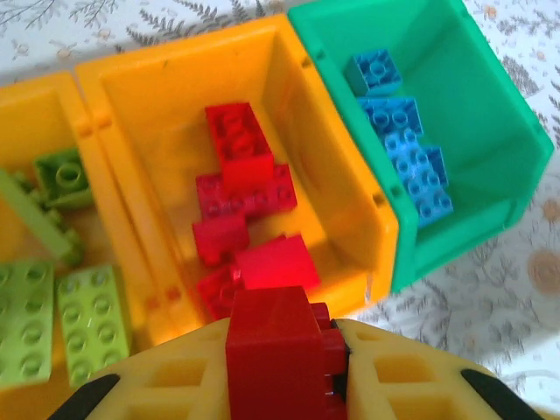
In this picture, how far from the camera is the spot at (396, 279) in centimetres? Round it. Format: JSON -> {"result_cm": 21}
Please estimate how far the red lego seen at (278, 346) lies from the green container seen at (516, 149). Use centimetres. Round it. Format: JSON -> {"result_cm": 23}
How far is the spot at (342, 294) located from the spot at (478, 226) in centimetres? Round it. Format: JSON -> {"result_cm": 11}
In this picture, how far from the camera is the green container seen at (516, 149) in centimetres? Round it. Format: JSON -> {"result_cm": 22}
Let me know the depth of the red lego seen at (278, 346). Use centimetres. Round it. Format: JSON -> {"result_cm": 6}
Please compute the straight-line distance between the spot at (447, 161) and the spot at (346, 266). Use centimetres. Round it. Format: JSON -> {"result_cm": 13}
Which object, the spot at (342, 294) or the spot at (447, 161), has more distance to the camera? Format: JSON -> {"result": "spot at (447, 161)"}
please estimate depth for the spot at (346, 266)
Use centimetres. Round it. Format: JSON -> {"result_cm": 23}
